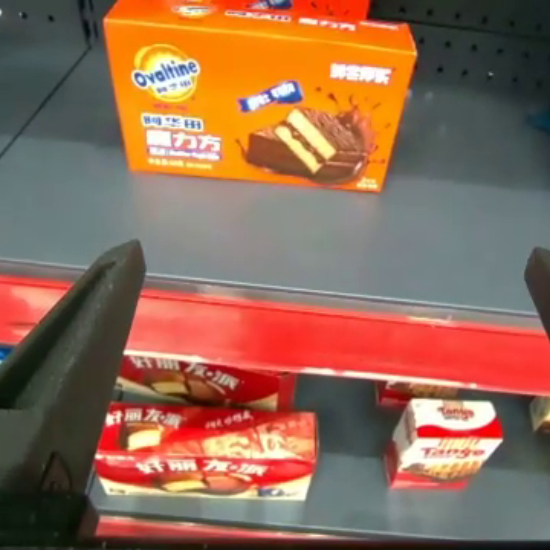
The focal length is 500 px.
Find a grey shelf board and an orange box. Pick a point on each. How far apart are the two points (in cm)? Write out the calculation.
Grey shelf board: pixel (425, 245), depth ≈ 32.7 cm
Orange box: pixel (263, 90), depth ≈ 30.3 cm
Gap across the image ≈ 13.9 cm
Depth gap = 32.7 - 30.3 = 2.4 cm
Straight-line distance = sqrt(gap across the image^2 + depth gap^2) = sqrt(13.9^2 + 2.4^2) = 14.1 cm
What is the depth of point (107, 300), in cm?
9.9
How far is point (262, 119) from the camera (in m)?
0.318
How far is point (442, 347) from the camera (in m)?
0.288
